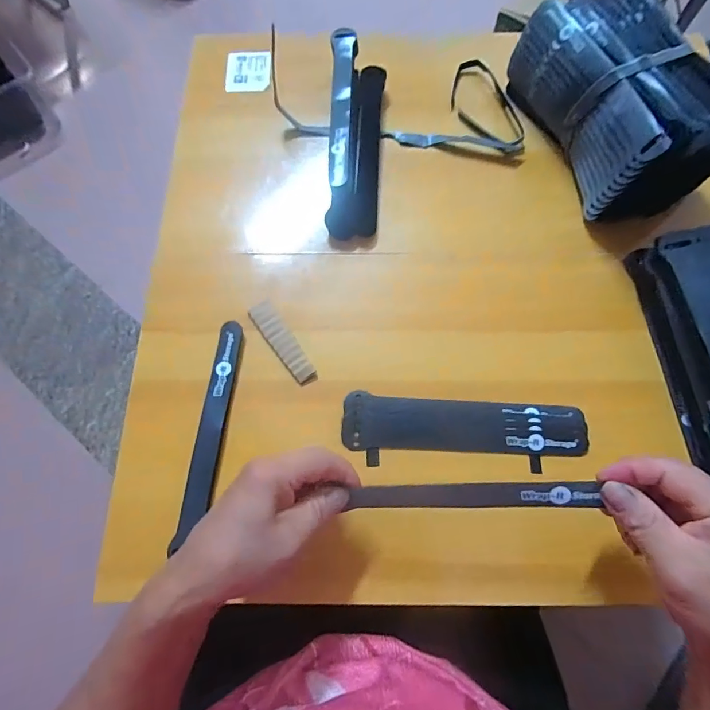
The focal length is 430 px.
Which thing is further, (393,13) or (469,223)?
(393,13)

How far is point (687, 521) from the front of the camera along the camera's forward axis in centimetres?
24.1

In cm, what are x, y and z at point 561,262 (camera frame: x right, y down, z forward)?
(20.5, -9.1, 42.2)

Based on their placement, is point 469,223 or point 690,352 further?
point 469,223

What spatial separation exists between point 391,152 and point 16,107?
1.157 meters

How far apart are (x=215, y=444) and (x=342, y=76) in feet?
1.257

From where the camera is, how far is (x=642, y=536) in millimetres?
244

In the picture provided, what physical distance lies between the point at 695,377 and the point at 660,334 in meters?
0.049

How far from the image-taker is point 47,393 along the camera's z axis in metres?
0.869

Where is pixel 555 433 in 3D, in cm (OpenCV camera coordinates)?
(16.5, 6.5, 35.1)

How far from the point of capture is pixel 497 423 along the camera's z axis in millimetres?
354

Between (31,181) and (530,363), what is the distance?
1228 mm

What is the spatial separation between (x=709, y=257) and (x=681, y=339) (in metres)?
0.069

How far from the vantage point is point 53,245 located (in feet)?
3.193

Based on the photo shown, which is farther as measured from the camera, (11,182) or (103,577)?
(11,182)

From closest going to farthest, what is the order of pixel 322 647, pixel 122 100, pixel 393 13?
pixel 322 647
pixel 122 100
pixel 393 13

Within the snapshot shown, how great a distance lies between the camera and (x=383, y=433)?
357 mm

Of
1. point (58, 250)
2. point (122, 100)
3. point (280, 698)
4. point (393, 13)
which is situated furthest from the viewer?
point (393, 13)

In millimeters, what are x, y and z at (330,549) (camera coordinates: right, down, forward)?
(-19, 152, 335)

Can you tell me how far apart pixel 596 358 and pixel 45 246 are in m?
1.122

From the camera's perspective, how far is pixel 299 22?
1.977 m

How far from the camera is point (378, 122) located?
1.471 ft

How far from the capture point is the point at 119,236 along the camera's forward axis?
0.978 meters
